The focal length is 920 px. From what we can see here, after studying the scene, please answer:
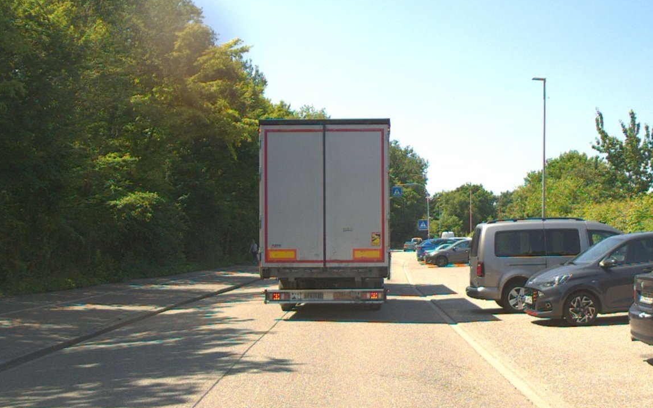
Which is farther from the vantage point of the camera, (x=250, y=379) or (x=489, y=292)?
(x=489, y=292)

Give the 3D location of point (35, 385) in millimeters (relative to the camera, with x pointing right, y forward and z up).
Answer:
(-3272, 10375, -1948)

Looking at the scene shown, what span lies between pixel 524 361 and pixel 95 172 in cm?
2484

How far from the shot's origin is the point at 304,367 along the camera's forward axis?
10.9 metres

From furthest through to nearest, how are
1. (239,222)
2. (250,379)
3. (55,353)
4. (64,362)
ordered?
(239,222)
(55,353)
(64,362)
(250,379)

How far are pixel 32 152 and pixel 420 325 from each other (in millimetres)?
13874

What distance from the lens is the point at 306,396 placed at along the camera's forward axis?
8734 mm

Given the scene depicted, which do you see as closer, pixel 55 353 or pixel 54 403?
pixel 54 403

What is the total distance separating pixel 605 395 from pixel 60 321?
1178 centimetres

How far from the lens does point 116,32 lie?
30.3 m

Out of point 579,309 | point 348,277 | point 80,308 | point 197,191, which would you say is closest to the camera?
point 579,309

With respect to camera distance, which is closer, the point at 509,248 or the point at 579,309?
the point at 579,309

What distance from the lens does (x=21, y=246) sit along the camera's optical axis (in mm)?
29497

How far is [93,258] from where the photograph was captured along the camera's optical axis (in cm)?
3290

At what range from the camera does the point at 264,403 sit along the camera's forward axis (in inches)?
333

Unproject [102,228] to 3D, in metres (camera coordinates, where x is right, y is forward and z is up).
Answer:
(-8.45, 34.93, -0.87)

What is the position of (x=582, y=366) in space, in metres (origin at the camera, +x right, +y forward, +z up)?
(3.06, 10.75, -1.85)

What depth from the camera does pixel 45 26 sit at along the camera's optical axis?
81.8ft

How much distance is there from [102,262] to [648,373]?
26.1 meters

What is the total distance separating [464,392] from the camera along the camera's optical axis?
9.35m

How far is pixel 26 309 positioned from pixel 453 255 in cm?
3504

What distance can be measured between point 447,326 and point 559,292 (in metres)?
2.06

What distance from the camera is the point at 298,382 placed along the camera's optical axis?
9.74 meters
